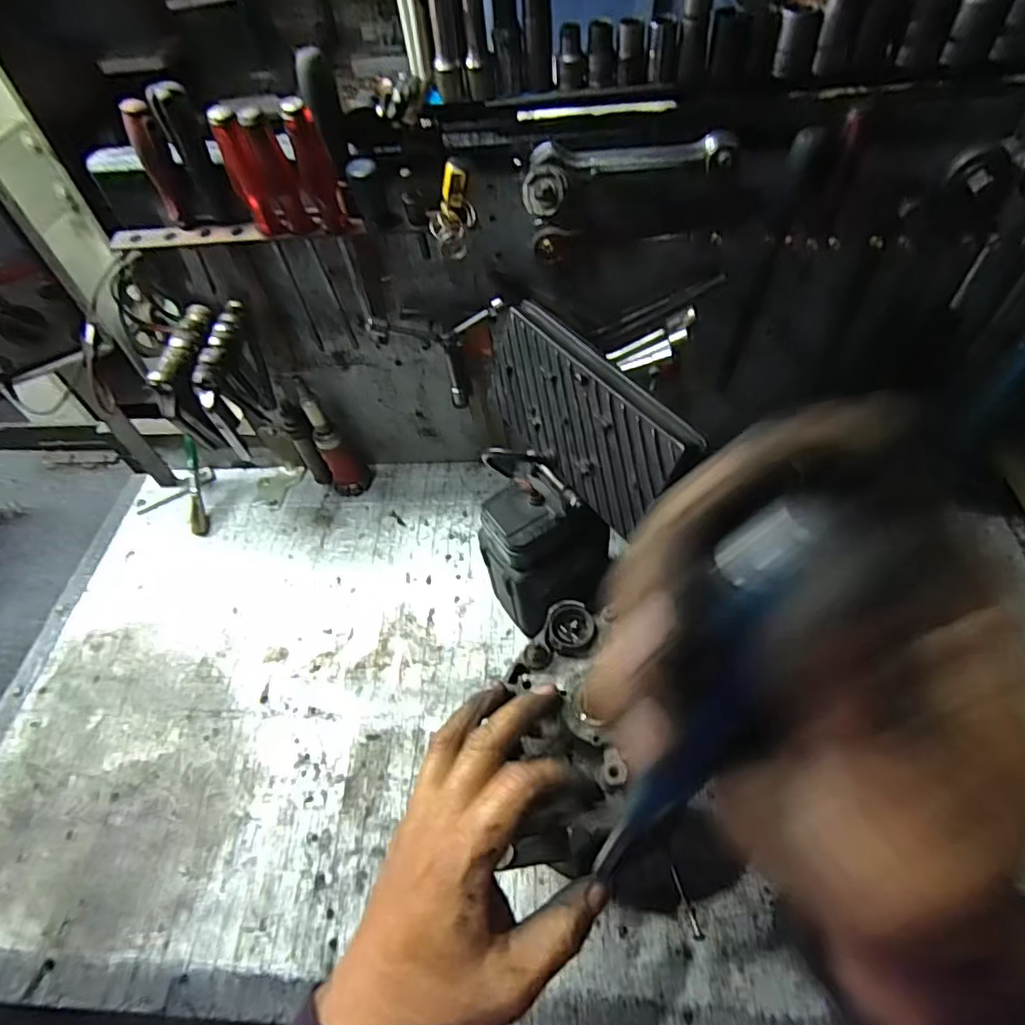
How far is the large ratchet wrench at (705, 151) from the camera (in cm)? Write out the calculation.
Edge pixels: (521, 197), (735, 135)
Physical size across the view: about 17.2 cm
Apparent size = sqrt((735 - 521)^2 + (197 - 135)^2) = 223 px
Focal length: about 590 px
Depth = focal length * physical size / apparent size = 590 * 17.2 / 223 = 45.5 cm
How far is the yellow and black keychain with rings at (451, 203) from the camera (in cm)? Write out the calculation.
Edge pixels: (467, 171), (441, 254)
Physical size across the view: about 7.0 cm
Apparent size = sqrt((467 - 441)^2 + (254 - 171)^2) = 87 px
Depth = focal length * physical size / apparent size = 590 * 7.0 / 87 = 47.5 cm
